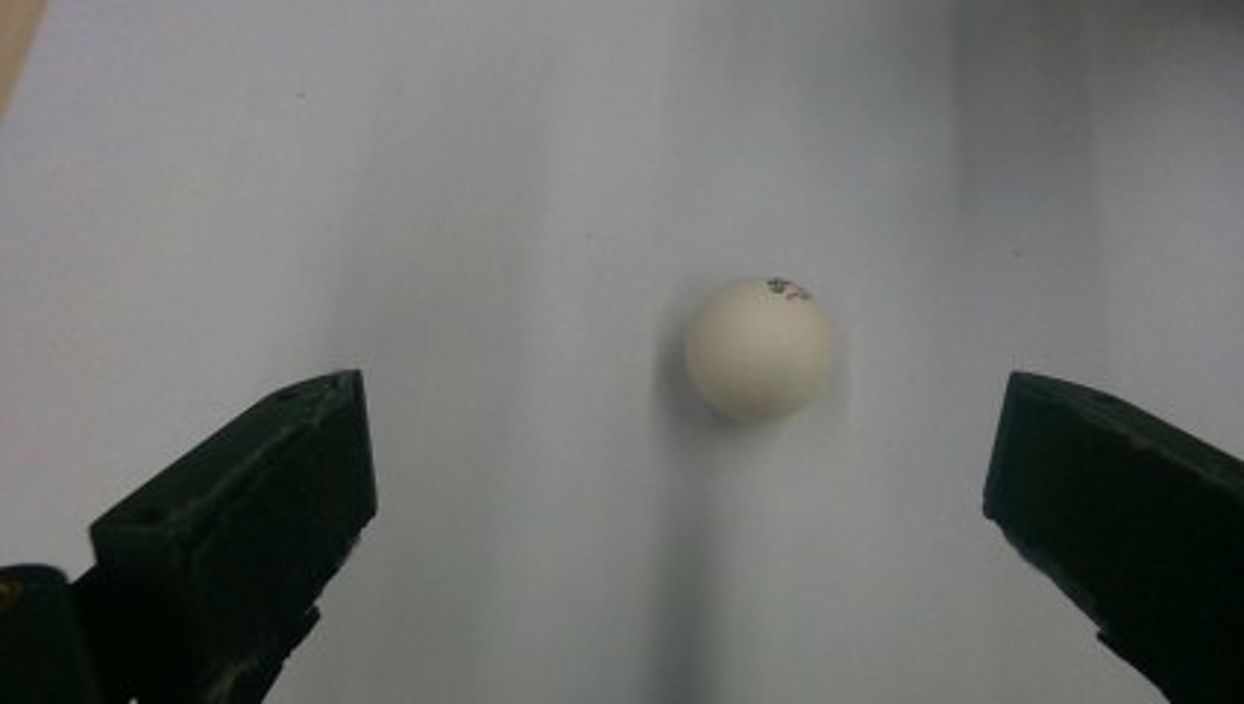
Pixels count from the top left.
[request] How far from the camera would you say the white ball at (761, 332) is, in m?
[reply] Roughly 0.159m from the viewpoint.
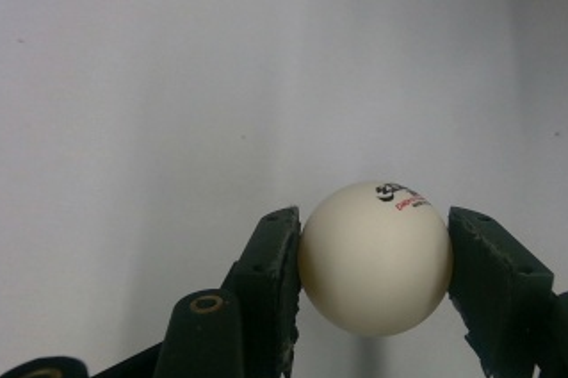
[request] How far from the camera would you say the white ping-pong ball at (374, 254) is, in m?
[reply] Roughly 0.073m from the viewpoint.
